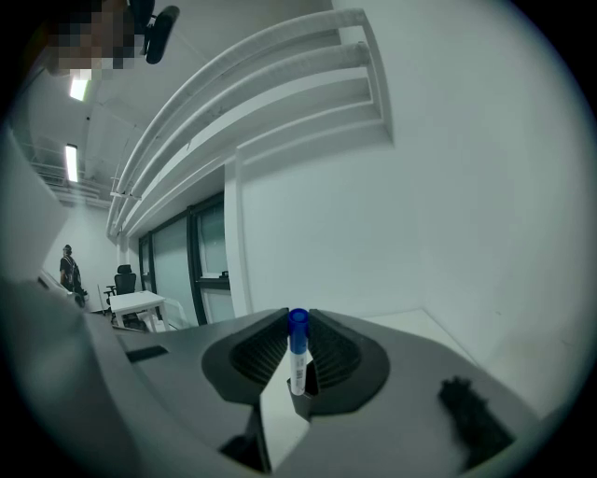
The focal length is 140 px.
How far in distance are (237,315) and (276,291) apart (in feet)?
1.067

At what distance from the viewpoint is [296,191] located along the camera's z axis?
2.395ft

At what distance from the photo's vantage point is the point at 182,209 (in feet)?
4.793

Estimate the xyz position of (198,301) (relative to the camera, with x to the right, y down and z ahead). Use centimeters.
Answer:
(-116.1, 70.4, 132.0)

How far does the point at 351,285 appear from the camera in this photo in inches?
24.57

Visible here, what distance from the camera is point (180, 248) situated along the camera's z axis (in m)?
1.545

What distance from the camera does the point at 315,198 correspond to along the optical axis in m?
0.693

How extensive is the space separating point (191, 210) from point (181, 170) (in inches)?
19.48

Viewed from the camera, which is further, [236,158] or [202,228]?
[202,228]

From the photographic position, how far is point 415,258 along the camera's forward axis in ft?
1.745

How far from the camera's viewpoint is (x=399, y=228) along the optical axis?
56.1 cm

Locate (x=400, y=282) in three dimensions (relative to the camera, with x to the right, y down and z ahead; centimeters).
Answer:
(45.9, 19.8, 55.1)

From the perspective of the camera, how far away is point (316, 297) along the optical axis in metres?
0.675

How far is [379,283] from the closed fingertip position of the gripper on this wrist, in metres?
0.621

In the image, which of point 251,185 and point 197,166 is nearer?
point 251,185

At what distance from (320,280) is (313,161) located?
0.629m

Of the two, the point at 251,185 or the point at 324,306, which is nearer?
the point at 324,306

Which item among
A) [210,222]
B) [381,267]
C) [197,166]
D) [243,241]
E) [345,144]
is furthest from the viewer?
[210,222]

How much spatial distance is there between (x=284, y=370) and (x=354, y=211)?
682 mm

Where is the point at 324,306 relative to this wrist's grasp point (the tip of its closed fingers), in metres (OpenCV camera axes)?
(0.126, 0.285, 0.555)

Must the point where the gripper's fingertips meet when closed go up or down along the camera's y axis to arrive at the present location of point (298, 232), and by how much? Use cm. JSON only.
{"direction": "up", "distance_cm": 8.5}

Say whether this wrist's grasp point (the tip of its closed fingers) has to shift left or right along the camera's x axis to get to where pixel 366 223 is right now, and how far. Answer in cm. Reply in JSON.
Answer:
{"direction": "right", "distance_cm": 31.0}

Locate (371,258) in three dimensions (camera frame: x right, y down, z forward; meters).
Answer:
(0.326, 0.086, 0.599)

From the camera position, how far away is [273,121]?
0.807 m

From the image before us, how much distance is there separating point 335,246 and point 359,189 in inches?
11.76

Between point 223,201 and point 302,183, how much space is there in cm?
94.4

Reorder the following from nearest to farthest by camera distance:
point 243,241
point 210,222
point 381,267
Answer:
point 381,267, point 243,241, point 210,222
